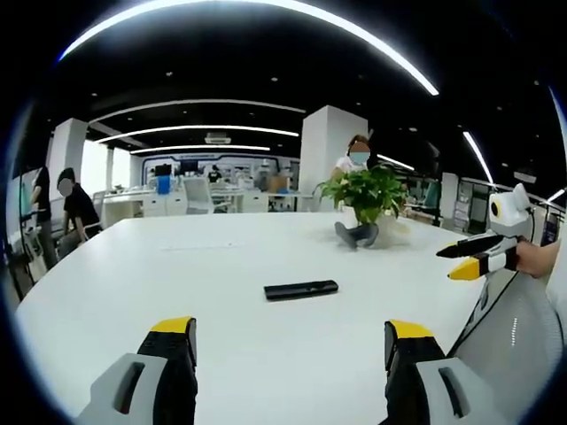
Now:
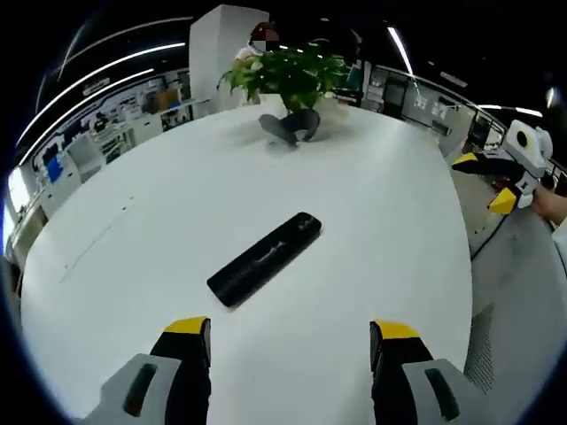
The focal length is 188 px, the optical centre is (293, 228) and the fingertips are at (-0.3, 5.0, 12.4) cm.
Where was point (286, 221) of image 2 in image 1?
[320, 281]
